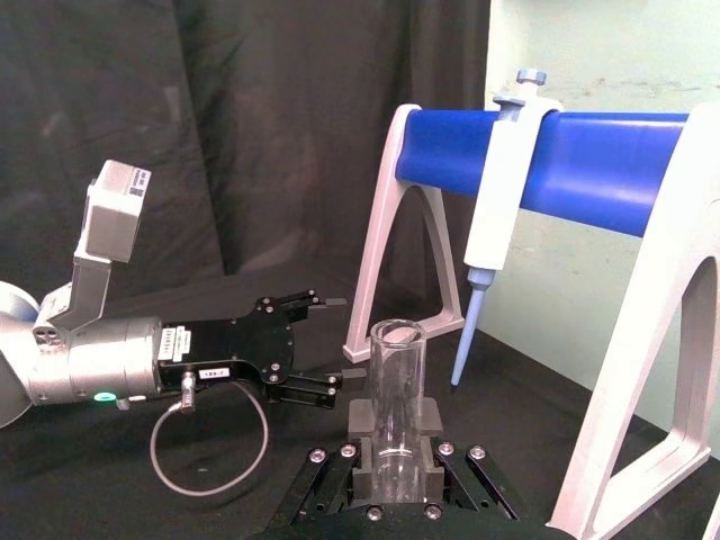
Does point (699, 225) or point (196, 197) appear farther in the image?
point (196, 197)

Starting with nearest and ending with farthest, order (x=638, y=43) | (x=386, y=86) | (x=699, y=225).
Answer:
(x=699, y=225), (x=638, y=43), (x=386, y=86)

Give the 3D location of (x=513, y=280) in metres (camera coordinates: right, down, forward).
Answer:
(0.311, 0.020, 0.893)

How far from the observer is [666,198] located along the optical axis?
0.755ft

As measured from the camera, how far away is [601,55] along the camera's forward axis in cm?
63.8

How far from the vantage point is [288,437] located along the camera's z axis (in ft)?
1.312

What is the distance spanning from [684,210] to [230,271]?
671mm

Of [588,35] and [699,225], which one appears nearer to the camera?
[699,225]

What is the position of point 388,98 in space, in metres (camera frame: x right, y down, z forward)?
(0.051, -0.298, 0.763)

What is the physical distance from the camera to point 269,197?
2.494 ft

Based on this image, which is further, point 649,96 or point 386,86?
point 386,86

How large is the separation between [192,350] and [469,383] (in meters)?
0.285

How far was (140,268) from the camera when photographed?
0.695 meters

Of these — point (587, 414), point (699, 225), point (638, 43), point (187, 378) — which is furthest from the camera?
point (638, 43)

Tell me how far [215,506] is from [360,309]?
0.778ft

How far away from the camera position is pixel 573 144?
28.6cm

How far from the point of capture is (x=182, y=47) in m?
0.624

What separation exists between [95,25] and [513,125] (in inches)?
22.21

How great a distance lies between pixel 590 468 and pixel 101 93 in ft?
2.262

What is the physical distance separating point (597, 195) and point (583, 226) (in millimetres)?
513

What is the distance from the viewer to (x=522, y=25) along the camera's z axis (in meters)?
0.728

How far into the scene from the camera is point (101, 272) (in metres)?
0.251

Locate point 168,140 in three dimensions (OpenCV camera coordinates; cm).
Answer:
(-28.2, -19.3, 65.0)
